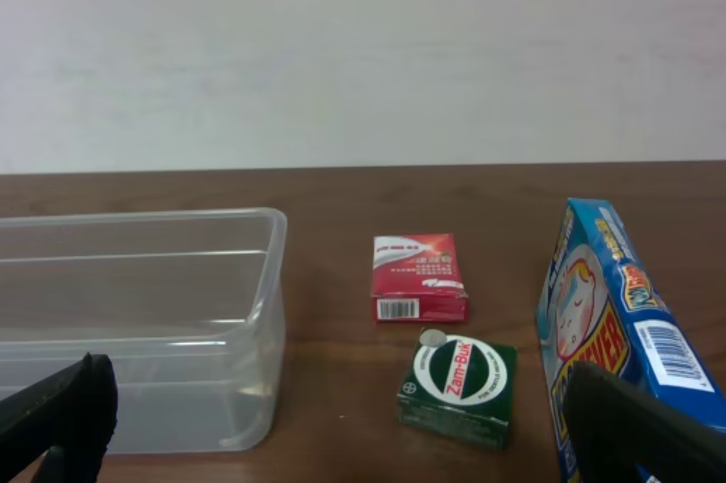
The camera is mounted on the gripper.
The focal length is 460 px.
Q: Going by the picture, should the container located at (142, 287) be shifted right or left to make it less off-centre?
Options: right | left
A: right
Q: If a marble started at the container located at (142, 287) and rolled straight toward the left edge of the photo, would it cross the photo's centre line?
Options: no | yes
A: no
Q: In standard image coordinates, is the x value of the blue carton located at (606, 324) less than half the image width?
Options: no | yes
A: no
